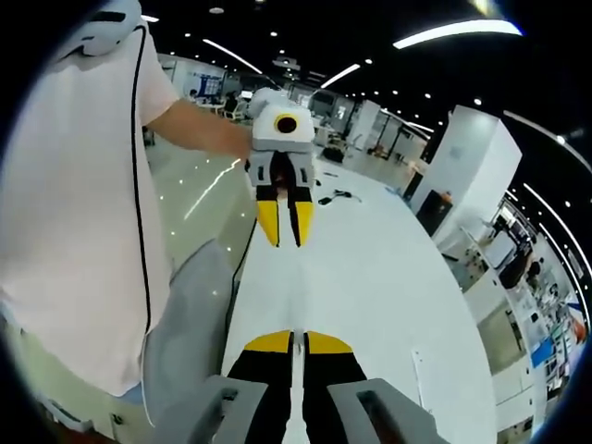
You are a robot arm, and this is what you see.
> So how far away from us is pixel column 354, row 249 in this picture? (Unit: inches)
32.4
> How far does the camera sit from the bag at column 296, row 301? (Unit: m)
0.552
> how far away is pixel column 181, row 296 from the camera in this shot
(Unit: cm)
32.5
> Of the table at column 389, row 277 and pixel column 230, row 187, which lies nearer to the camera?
table at column 389, row 277
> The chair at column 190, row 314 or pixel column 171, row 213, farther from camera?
pixel column 171, row 213
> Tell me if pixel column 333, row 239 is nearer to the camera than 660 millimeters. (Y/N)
N.
